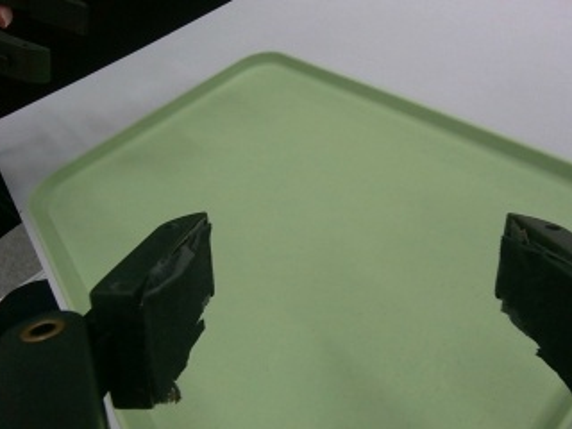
### which is deeper the bare tray at (345, 161) or the spot at (158, 79)
Answer in a sentence.
The spot at (158, 79) is more distant.

### which is deeper the spot at (152, 263) or the spot at (261, 40)
Answer in a sentence.
The spot at (261, 40) is more distant.

### which is deeper the spot at (22, 313) or the spot at (556, 138)
Answer in a sentence.
The spot at (22, 313) is more distant.

